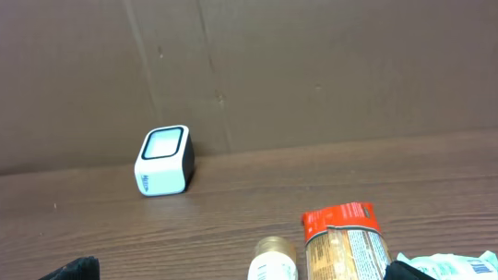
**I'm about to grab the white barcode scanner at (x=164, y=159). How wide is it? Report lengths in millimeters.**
108mm.

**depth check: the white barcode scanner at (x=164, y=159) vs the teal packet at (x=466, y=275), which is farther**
The white barcode scanner.

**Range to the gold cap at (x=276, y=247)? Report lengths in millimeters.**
299mm.

